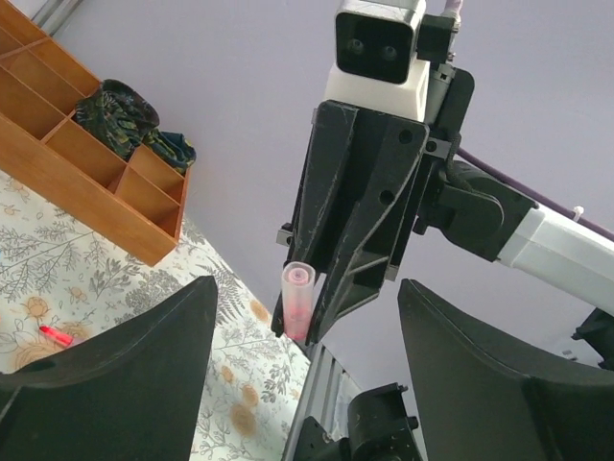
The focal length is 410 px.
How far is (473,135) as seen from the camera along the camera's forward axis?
2.178ft

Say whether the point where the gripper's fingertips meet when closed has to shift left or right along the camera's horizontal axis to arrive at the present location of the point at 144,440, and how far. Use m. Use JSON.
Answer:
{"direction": "left", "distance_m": 0.035}

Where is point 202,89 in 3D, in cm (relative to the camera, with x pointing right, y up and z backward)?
(-17.8, 24.0, -70.9)

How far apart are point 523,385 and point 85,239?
470 millimetres

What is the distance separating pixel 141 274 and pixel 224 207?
0.905 ft

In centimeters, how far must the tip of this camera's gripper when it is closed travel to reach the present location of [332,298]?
4.0

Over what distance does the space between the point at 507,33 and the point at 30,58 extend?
0.667m

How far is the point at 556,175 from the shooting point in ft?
2.157

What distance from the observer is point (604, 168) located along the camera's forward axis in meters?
0.644

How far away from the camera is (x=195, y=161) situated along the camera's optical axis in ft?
2.402

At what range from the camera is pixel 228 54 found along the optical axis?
2.271ft

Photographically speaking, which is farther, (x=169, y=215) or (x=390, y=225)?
(x=169, y=215)

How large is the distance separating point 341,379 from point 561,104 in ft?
1.920

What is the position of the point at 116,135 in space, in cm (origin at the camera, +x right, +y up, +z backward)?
(-24.1, 12.0, -52.5)

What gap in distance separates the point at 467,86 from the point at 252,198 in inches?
19.23

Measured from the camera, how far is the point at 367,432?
0.408m

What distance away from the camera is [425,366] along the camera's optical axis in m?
0.114

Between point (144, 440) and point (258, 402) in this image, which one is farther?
point (258, 402)

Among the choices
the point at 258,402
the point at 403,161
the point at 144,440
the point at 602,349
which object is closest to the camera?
the point at 144,440

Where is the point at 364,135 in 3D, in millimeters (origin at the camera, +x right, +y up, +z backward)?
(31, 52, -227)

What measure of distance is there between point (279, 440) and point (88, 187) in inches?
14.10

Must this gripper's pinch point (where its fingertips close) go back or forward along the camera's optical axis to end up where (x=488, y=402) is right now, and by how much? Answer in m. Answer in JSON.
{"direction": "back", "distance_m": 0.076}

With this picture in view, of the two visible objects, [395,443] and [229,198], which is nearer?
[395,443]

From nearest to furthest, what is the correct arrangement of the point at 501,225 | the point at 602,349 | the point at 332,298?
the point at 332,298
the point at 501,225
the point at 602,349

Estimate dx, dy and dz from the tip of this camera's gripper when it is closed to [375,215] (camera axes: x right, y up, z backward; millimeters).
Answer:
(33, 28, -58)

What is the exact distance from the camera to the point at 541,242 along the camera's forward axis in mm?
319

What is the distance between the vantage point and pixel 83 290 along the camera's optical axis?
39.9 cm
